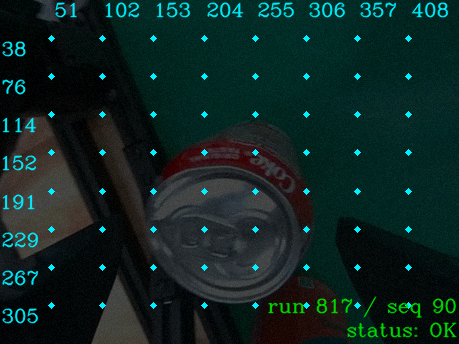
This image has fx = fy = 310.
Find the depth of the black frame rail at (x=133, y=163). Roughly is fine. 9 inches.
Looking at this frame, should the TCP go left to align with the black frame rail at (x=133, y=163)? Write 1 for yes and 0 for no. 1
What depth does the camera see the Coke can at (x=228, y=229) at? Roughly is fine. 4 inches.
